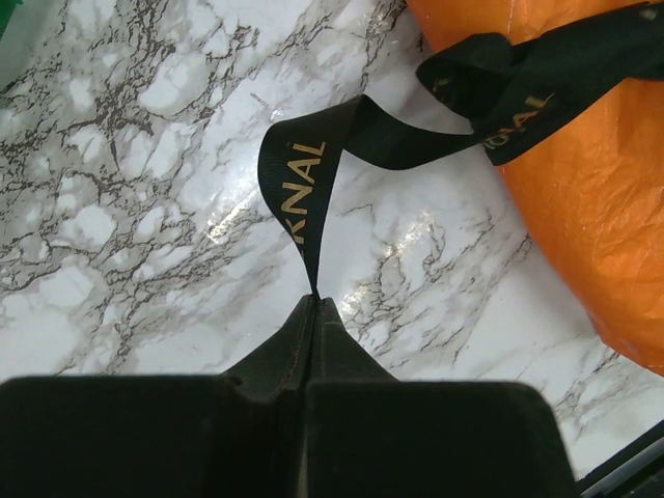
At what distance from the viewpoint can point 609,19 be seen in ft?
0.442

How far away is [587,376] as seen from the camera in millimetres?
260

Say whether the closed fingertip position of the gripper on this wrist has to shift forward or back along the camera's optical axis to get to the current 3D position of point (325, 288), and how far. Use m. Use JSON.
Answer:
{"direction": "forward", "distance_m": 0.089}

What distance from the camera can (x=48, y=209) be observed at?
0.728 feet

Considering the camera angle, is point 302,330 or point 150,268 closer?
point 302,330

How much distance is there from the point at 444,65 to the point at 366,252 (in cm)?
10.6

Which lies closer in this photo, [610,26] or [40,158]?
[610,26]

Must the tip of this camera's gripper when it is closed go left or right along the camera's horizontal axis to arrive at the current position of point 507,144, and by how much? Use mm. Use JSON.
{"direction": "right", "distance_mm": 76}

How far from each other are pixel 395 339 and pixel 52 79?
232mm

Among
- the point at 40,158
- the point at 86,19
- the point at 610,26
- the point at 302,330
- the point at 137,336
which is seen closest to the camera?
the point at 302,330

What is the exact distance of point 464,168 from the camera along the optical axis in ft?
0.710

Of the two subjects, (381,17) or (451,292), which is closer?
(381,17)

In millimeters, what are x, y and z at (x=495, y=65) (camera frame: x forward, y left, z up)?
(149, -60, 70)

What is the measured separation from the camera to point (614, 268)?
184 millimetres

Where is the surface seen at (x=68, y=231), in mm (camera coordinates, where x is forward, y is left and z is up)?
(226, 149, 12)

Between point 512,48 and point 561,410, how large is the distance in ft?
0.766

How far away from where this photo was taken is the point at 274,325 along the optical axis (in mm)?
246

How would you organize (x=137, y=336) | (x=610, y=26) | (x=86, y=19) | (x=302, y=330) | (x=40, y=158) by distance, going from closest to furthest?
(x=302, y=330) → (x=610, y=26) → (x=86, y=19) → (x=40, y=158) → (x=137, y=336)

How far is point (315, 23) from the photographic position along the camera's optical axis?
0.194m

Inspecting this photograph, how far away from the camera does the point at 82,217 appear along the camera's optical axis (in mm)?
224

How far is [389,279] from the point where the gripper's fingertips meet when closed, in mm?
96

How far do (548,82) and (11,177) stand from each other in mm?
261

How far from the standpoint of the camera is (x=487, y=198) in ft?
0.728

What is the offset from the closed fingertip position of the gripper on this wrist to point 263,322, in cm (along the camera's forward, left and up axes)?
(9.6, 3.7, -2.2)

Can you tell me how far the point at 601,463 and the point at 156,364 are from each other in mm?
312

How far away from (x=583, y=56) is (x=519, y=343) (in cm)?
17.1

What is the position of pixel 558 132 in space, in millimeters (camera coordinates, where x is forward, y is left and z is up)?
(165, -92, 50)
